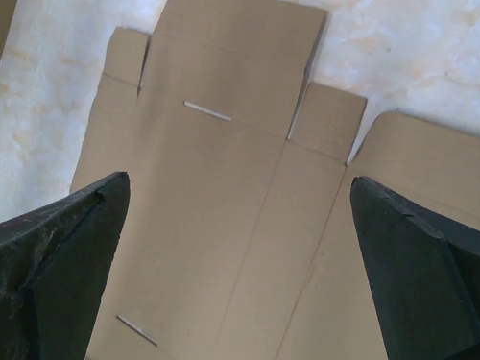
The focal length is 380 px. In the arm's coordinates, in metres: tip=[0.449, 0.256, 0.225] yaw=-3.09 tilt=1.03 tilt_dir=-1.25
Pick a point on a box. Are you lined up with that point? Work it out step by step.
Box: pixel (237, 266)
Where the gripper would land, going straight down: (328, 176)
Error right in the picture ≈ -0.090 m
Error up in the picture ≈ -0.088 m
Picture right, in the arm's axes = (cos(yaw), sin(yaw)) = (cos(-3.09), sin(-3.09)) = (-0.999, -0.052)
Picture up, in the arm's axes = (-sin(yaw), cos(yaw)) = (0.052, -0.999)
Move = error right · picture right + error up · picture up = -0.090 · (-0.999, -0.052) + (-0.088) · (0.052, -0.999) = (0.085, 0.093) m
Target = tip + move = (0.449, 0.256) + (0.085, 0.093) = (0.534, 0.349) m
Length of the move = √(0.085² + 0.093²) = 0.126 m
Lined up (within 0.02 m)? 0.126 ≥ 0.02, so no
